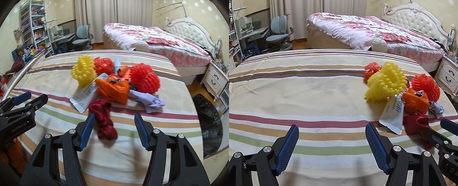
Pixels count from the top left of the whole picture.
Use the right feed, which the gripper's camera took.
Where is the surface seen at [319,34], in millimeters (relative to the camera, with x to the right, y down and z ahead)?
(-284, -732, 1260)

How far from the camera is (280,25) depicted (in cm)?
173.2

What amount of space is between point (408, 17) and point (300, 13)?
241.3 cm

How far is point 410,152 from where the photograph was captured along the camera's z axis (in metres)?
0.131

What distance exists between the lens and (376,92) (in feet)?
0.599

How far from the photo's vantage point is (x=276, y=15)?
5.705 ft

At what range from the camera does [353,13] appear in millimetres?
2535

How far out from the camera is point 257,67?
279 mm

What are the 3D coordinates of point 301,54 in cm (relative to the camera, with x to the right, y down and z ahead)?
(-14.0, -13.3, 35.4)

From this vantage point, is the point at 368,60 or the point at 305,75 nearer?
the point at 305,75

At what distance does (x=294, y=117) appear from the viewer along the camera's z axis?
16.4 centimetres

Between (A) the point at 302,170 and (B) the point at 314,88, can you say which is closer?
(A) the point at 302,170

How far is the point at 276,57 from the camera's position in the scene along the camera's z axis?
341mm

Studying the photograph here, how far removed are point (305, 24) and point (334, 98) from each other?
2741 millimetres

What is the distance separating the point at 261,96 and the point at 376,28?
0.995 meters

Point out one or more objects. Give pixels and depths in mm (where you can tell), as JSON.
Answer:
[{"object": "floral-covered bed", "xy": [367, 32], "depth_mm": 705}, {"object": "white nightstand", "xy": [451, 74]}]

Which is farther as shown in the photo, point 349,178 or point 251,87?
point 251,87

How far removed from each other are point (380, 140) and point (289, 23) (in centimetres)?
283.6
